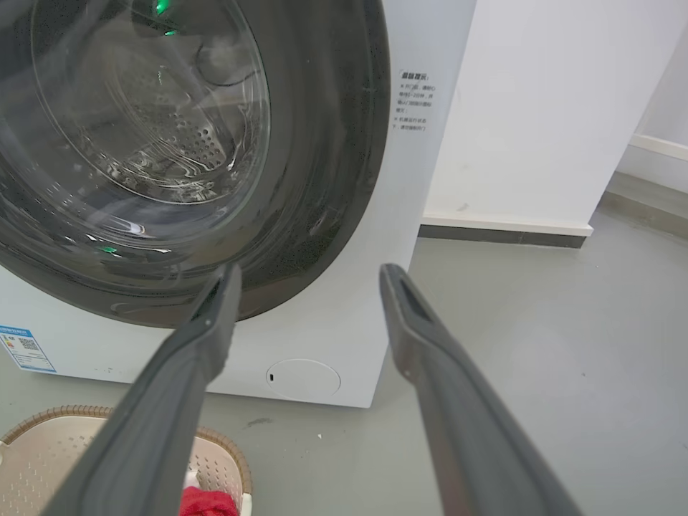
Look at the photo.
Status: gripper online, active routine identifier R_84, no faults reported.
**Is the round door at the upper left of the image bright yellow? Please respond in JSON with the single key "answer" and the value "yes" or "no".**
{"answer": "no"}

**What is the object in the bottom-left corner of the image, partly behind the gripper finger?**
A light-coloured laundry basket

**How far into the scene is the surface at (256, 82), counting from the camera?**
12 in

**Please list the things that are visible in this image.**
The image shows a front-loading washing machine, a basket with a red item inside, two grey gripper fingers, a grey floor and white walls.

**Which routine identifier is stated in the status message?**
R_84

